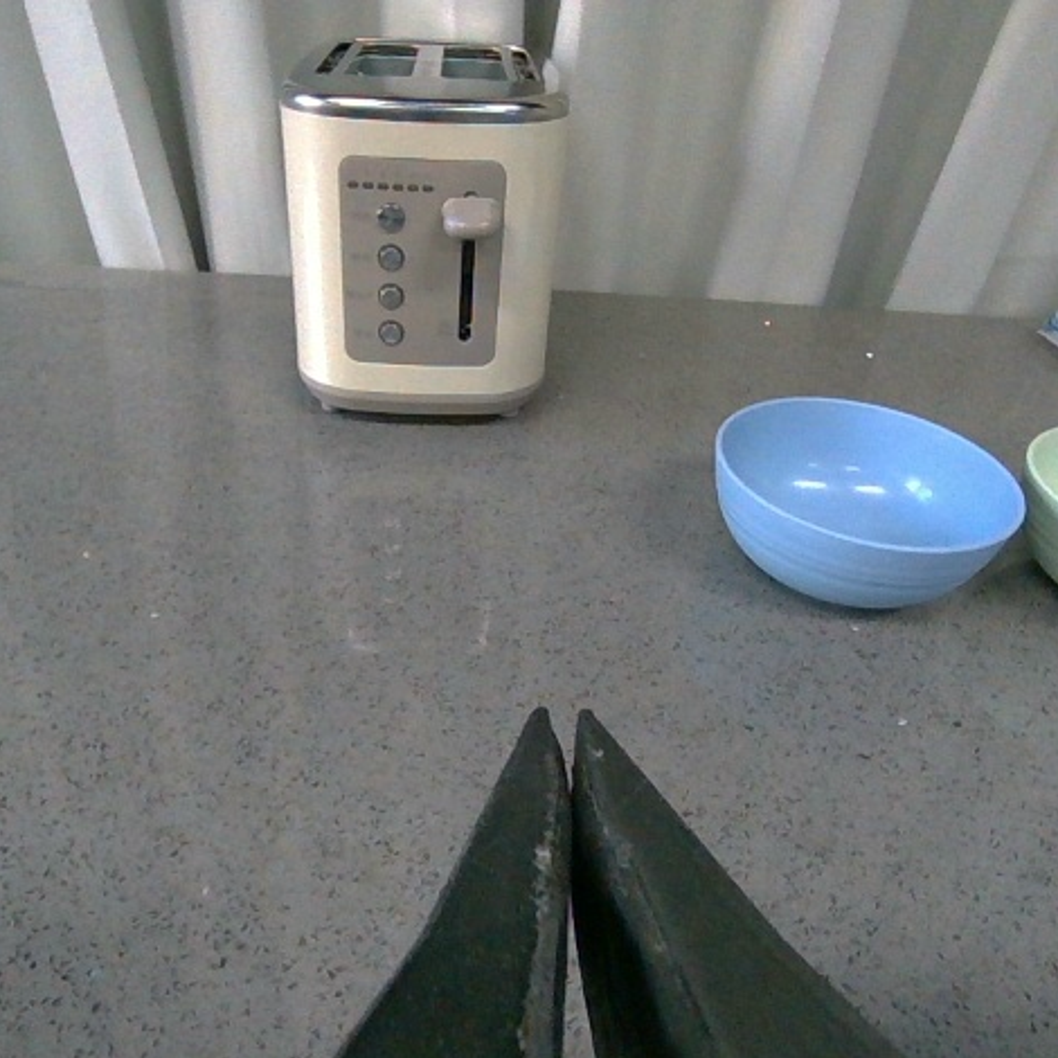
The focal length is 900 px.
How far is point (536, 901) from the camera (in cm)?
7.0
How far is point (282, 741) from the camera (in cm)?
33.8
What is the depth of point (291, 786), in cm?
32.0
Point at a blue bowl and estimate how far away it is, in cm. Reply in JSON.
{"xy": [863, 505], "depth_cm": 46.2}
